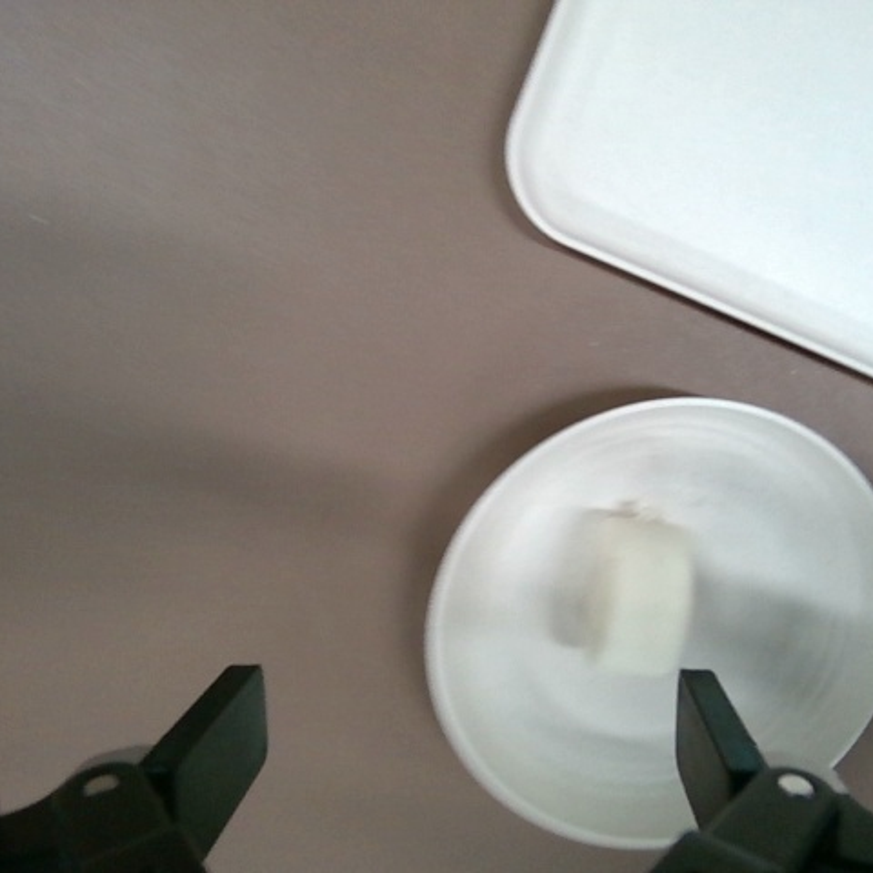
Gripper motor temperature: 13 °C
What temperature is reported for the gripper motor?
13 °C

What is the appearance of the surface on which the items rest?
The items rest on a plain, brownish surface.

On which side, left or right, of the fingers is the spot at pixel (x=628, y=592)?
right

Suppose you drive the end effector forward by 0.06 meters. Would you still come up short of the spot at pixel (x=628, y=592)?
Yes

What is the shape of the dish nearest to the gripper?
The dish nearest to the gripper is round.

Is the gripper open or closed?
It is open.

